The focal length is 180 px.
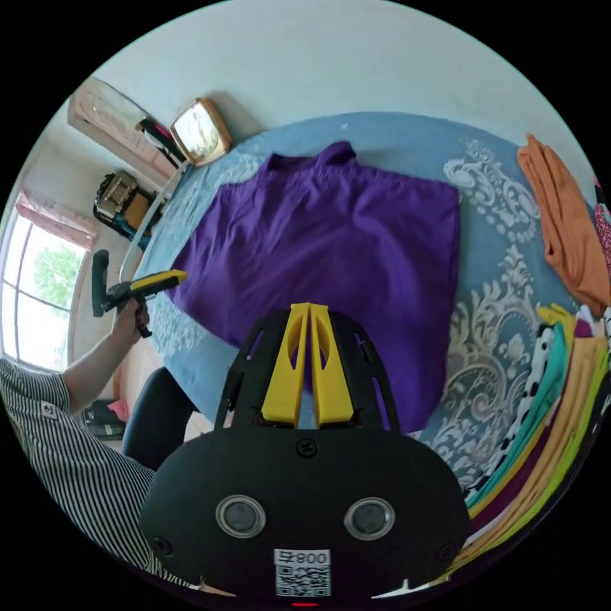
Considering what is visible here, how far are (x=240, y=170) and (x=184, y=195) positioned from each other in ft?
1.547

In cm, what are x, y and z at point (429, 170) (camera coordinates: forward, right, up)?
(25.9, 26.4, 29.7)

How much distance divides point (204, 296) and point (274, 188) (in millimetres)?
325

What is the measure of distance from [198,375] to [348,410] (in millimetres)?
392

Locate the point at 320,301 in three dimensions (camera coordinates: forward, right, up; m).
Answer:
(0.273, 0.019, 0.010)

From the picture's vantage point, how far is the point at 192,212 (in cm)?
59.9

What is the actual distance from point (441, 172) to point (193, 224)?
794 millimetres

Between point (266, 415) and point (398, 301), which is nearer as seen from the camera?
point (266, 415)

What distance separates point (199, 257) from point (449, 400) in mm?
628

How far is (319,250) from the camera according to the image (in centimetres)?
30.1

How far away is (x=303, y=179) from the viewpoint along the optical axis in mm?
363

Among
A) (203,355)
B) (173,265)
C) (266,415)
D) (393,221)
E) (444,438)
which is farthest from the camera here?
(173,265)

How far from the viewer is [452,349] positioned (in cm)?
19.4

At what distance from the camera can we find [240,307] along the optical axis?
0.330m

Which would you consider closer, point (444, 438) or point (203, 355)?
point (444, 438)

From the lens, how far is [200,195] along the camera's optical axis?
0.626 metres

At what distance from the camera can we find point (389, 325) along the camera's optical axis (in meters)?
0.228

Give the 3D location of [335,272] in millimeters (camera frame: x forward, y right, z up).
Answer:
(279, 43, 57)

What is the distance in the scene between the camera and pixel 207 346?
13.67 inches

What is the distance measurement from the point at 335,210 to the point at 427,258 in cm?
19.0

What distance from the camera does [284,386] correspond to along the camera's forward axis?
68 millimetres

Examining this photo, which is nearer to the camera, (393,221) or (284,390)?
(284,390)

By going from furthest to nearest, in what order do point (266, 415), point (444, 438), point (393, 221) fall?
point (393, 221) → point (444, 438) → point (266, 415)
